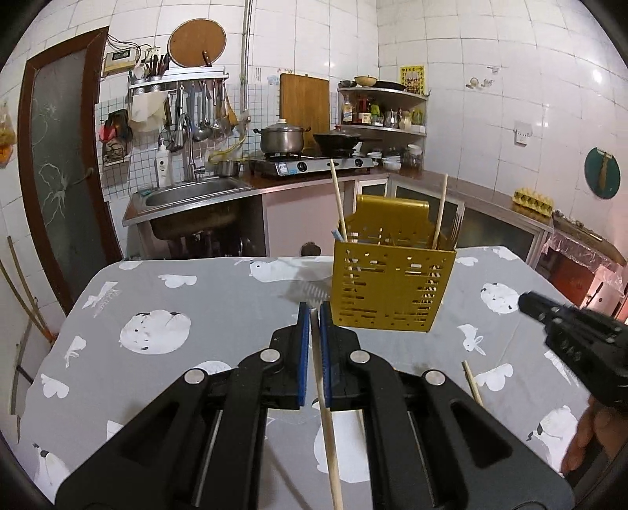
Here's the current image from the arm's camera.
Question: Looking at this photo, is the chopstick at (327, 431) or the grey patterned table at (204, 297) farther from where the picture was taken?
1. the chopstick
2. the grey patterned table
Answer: 2

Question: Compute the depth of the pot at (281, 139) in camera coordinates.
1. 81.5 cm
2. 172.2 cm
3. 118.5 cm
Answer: 3

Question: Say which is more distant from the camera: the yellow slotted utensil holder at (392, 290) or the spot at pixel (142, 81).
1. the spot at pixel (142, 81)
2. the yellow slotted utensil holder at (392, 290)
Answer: 1

